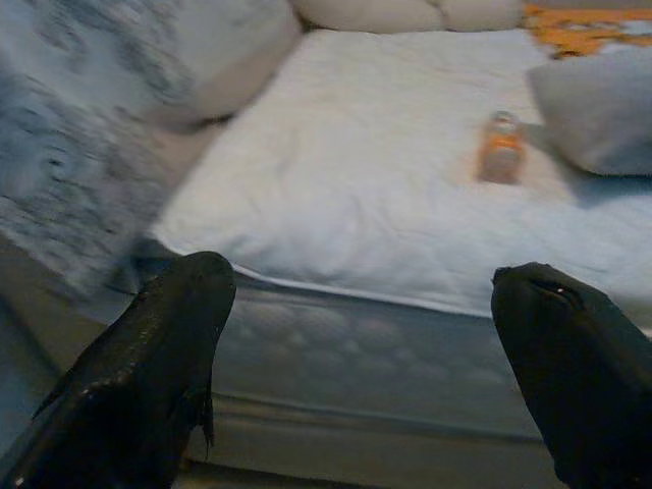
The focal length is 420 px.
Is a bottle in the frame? yes
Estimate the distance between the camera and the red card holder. no red card holder visible
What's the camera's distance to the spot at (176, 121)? approx. 24 inches
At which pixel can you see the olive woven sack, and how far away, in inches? not found
